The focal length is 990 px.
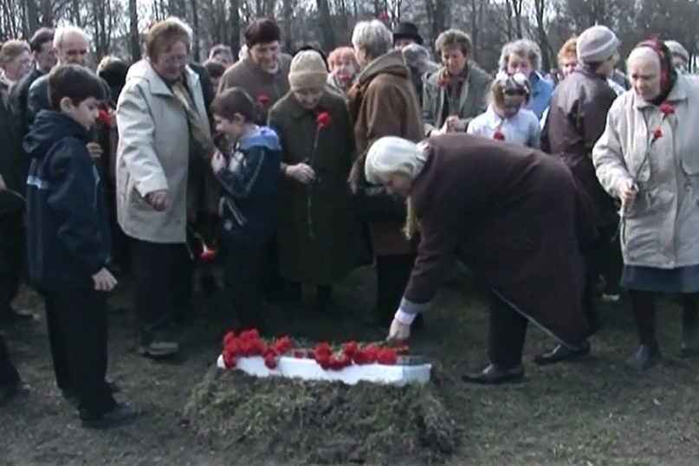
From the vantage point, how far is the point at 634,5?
4525 cm

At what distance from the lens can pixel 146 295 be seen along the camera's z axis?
601 centimetres

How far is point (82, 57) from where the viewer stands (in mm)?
6492

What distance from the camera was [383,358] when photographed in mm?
4828

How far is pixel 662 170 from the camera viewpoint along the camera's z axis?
555 cm

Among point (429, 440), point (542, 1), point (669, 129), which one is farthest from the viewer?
point (542, 1)

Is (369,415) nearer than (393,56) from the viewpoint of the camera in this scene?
Yes

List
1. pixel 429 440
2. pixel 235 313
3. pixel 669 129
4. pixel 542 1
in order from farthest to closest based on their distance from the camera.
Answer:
pixel 542 1
pixel 235 313
pixel 669 129
pixel 429 440

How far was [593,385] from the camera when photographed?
5473 mm

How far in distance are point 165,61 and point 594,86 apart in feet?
8.66

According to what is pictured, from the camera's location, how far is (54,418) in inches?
202

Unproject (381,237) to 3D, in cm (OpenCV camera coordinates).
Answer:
(21, 3, 641)

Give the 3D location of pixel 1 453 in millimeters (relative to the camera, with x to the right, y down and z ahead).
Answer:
(-1664, 1053, 4750)

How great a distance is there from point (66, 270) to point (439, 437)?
1.94 meters

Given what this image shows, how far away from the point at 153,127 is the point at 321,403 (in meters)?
2.09

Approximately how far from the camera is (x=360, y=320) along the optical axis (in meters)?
6.82

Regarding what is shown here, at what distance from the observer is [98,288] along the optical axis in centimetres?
480

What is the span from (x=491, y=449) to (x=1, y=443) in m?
2.38

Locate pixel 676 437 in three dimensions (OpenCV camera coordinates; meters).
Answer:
(1.56, 0.98, 4.76)

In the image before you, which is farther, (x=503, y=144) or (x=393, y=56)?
(x=393, y=56)

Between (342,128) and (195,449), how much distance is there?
2542 mm

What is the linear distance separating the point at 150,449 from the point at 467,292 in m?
3.48

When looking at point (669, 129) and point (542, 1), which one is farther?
point (542, 1)
